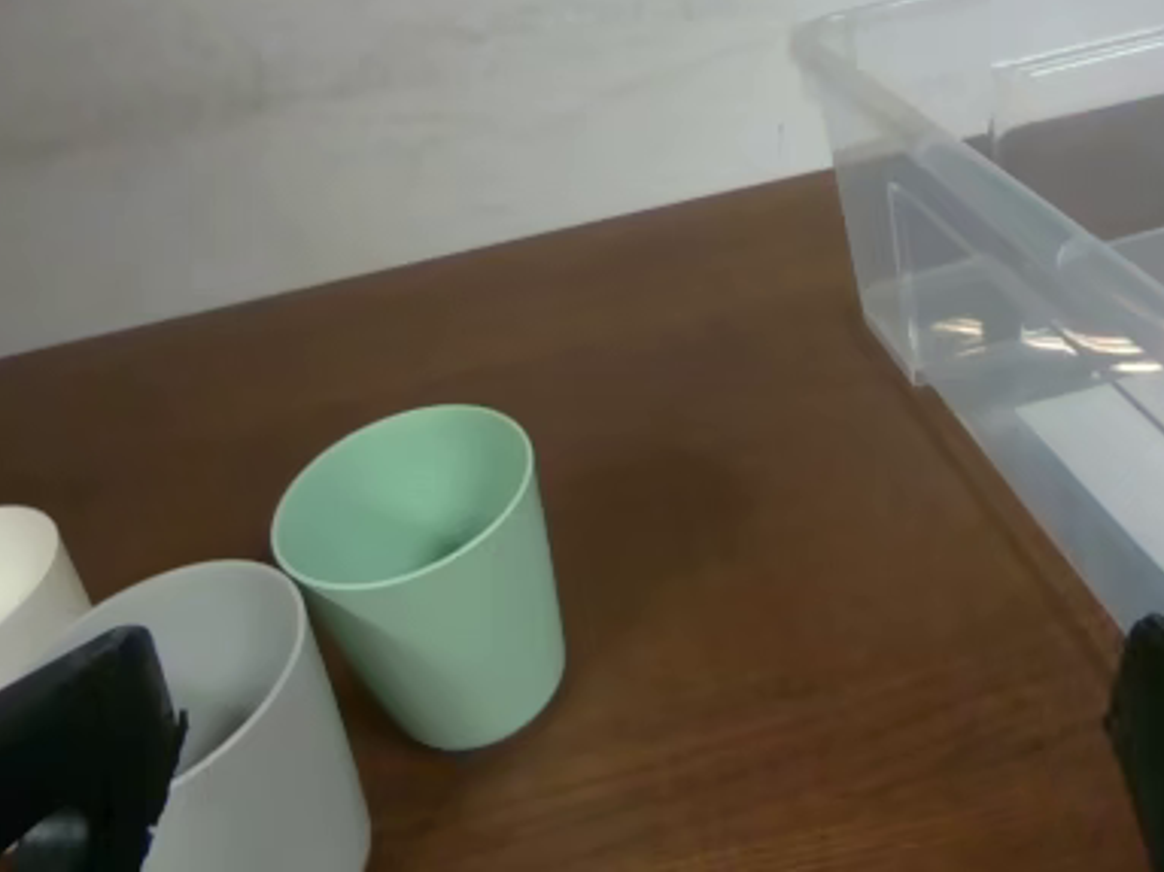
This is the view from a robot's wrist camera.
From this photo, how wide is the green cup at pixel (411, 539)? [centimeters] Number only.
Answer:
6.6
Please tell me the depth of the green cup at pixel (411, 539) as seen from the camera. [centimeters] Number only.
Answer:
32.6
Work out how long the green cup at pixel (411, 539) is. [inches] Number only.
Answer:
4.0
